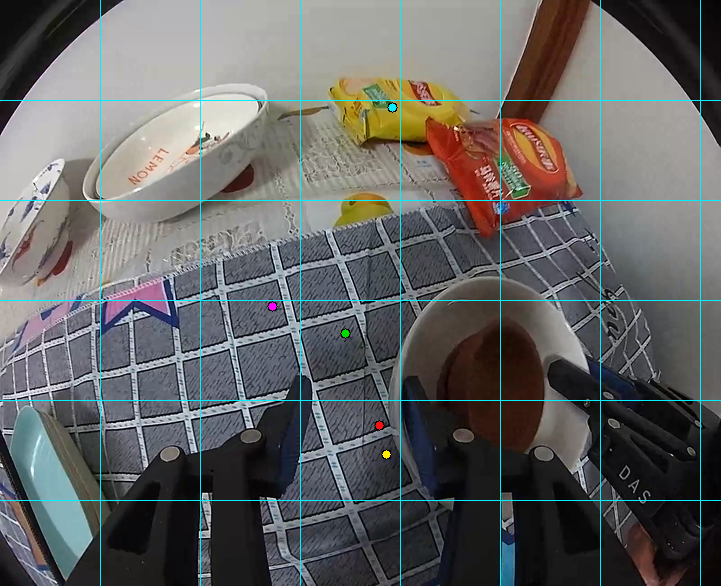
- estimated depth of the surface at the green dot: 6.8 inches
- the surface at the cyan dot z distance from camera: 8.7 inches
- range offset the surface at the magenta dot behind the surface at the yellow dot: 1.1 inches
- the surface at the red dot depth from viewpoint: 6.1 inches
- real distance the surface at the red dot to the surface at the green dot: 2.4 inches
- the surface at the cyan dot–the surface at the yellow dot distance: 11.8 inches
